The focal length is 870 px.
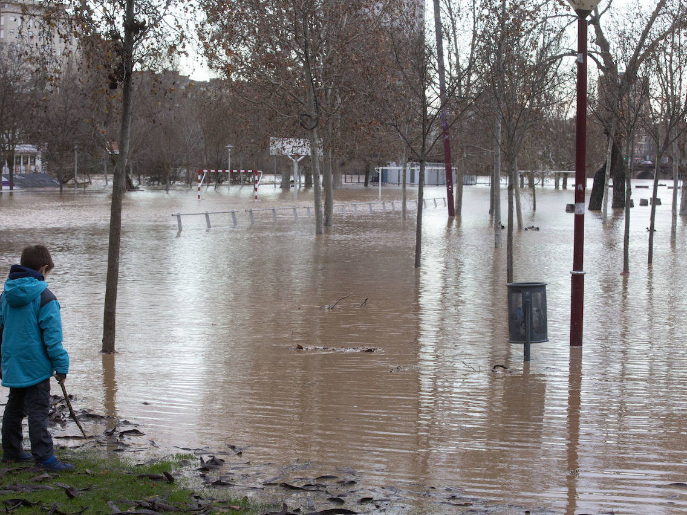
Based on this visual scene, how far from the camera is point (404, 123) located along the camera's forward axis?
93.5 ft

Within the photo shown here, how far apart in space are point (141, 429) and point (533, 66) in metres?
13.1

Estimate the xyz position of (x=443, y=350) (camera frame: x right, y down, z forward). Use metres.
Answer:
(1.12, 1.05, 9.79)

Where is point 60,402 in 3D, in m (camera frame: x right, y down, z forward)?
(-2.38, 1.22, 7.24)

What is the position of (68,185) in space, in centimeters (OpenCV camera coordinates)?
(-2342, -616, 7348)

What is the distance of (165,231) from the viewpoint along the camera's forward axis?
28638 millimetres

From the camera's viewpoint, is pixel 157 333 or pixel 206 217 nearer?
pixel 157 333

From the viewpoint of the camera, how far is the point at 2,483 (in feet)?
16.0

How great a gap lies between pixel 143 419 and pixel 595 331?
6.38m

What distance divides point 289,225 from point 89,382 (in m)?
24.7

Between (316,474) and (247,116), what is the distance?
105 feet

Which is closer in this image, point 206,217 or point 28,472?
point 28,472

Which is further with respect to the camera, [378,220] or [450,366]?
[378,220]

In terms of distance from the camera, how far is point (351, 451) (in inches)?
238

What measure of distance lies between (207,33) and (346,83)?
1368 centimetres

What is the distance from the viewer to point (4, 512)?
4.35 meters

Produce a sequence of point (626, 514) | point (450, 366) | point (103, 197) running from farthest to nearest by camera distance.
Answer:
point (103, 197) > point (450, 366) > point (626, 514)

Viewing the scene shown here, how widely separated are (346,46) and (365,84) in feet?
11.1

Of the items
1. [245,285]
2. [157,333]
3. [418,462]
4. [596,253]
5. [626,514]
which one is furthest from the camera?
[596,253]

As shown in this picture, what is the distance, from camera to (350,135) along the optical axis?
39.2 m

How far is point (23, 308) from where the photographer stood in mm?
5426

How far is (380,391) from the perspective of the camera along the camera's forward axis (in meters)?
7.81

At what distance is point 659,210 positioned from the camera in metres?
43.9
